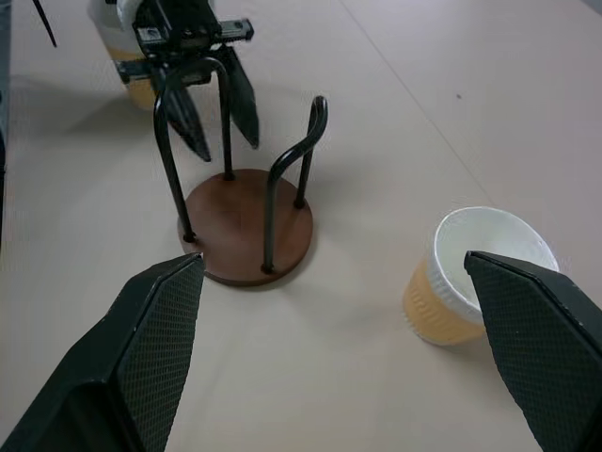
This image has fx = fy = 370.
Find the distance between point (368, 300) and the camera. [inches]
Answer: 11.0in.
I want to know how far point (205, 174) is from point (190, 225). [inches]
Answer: 2.3in.
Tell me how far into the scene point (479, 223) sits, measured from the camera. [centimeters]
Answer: 23.2cm.
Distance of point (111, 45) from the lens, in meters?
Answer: 0.300m.
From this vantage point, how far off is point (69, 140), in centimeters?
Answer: 32.6cm.
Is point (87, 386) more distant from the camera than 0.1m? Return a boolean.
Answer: False
